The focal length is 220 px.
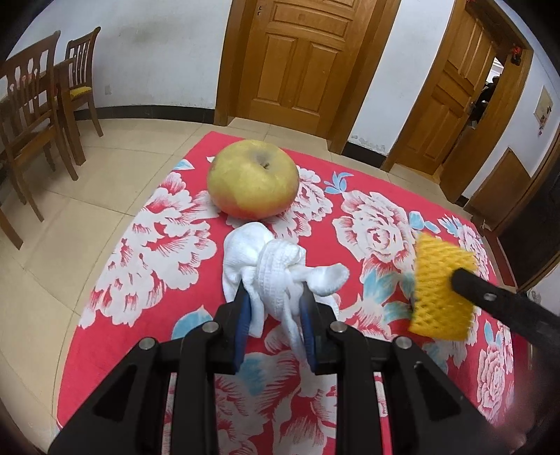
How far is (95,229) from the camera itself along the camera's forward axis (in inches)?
28.28

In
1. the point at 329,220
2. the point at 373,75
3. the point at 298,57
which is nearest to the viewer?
the point at 329,220

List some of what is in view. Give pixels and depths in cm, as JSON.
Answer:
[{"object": "crumpled white tissue", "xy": [277, 266], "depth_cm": 10.5}, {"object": "apple", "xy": [253, 179], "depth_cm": 15.1}]

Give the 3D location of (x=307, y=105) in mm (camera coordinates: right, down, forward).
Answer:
(223, -962, 1434)

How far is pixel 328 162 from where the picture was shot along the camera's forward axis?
0.968ft

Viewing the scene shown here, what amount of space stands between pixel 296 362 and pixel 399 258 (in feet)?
0.510

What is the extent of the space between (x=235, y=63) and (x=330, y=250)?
4.912 ft

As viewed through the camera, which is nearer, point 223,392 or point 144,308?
point 223,392

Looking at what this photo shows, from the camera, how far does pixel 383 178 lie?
1453mm

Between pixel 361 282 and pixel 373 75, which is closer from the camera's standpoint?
pixel 361 282

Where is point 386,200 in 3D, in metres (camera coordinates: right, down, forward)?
(0.151, -0.044, 0.271)

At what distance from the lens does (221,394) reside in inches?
3.97

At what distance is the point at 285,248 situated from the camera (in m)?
0.110

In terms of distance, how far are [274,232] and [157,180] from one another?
1.045m

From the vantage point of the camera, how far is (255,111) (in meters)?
1.519

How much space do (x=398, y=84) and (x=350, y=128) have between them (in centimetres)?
49.7

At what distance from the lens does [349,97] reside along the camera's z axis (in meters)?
1.213

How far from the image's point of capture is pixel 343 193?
255 mm
